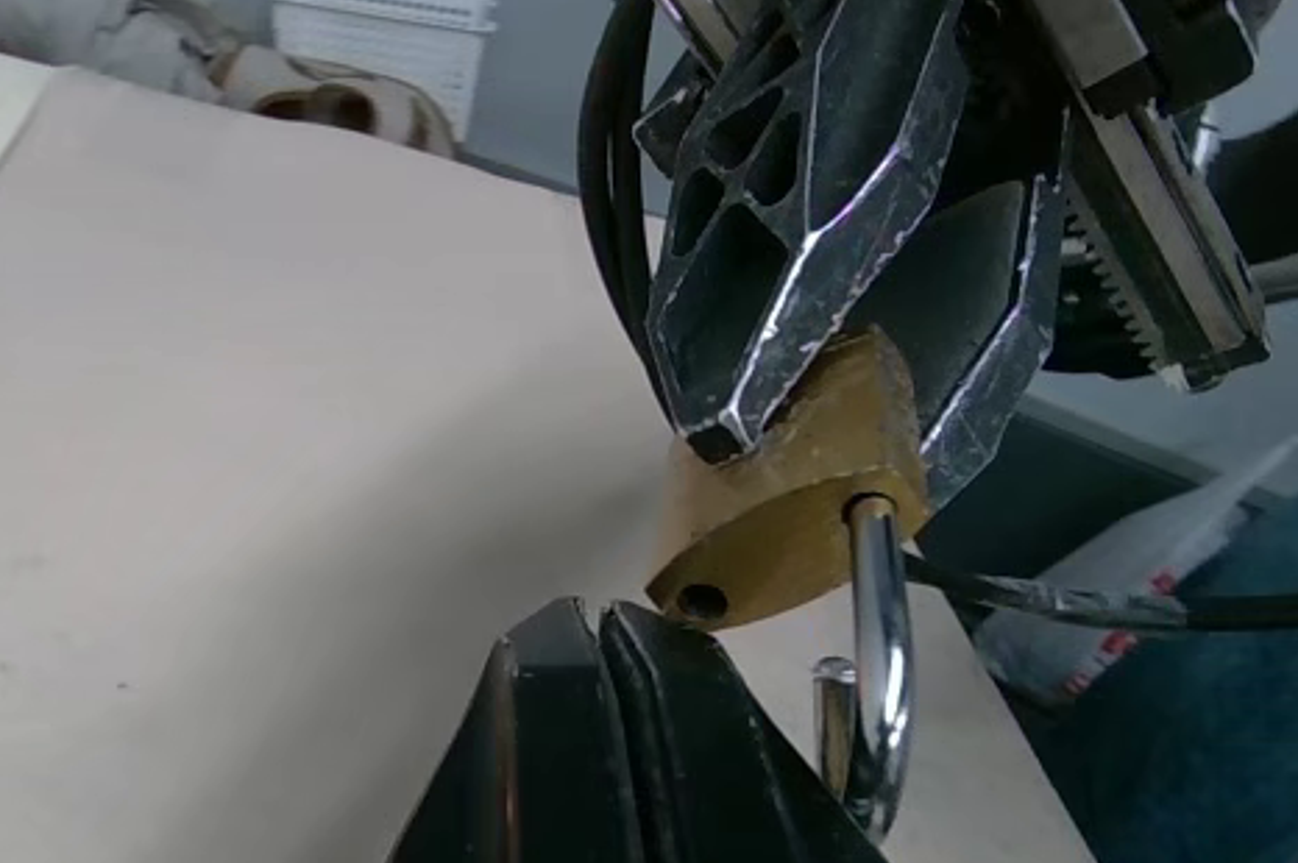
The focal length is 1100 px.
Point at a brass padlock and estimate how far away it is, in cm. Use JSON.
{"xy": [753, 538], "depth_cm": 9.0}
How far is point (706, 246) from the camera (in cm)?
10.0
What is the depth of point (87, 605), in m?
0.278
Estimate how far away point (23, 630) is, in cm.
26.6
